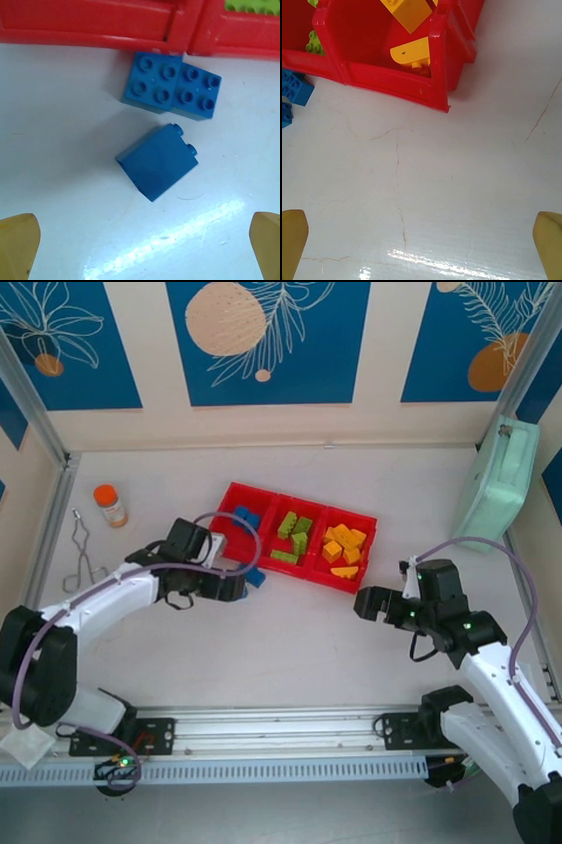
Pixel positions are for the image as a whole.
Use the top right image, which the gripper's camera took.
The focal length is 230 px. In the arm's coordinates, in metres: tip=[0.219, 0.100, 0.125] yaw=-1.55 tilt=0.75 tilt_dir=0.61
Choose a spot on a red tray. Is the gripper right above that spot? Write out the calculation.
Red tray: at (390, 81)
Where the gripper would land: (481, 196)
Offset right in the picture ~ -0.068 m
Offset up in the picture ~ 0.099 m
Picture right, in the arm's axes = (cos(yaw), sin(yaw)) = (cos(-1.55), sin(-1.55)) = (0.021, -1.000)
Picture up, in the arm's axes = (-sin(yaw), cos(yaw)) = (1.000, 0.021)
Move = offset right * picture right + offset up * picture up = -0.068 * (0.021, -1.000) + 0.099 * (1.000, 0.021) = (0.098, 0.070) m
Goal = tip + move = (0.219, 0.100) + (0.098, 0.070) = (0.317, 0.170) m
Length of the move = sqrt(0.098**2 + 0.070**2) = 0.120 m
Lined up (within 0.02 m)? 0.120 >= 0.02, so no
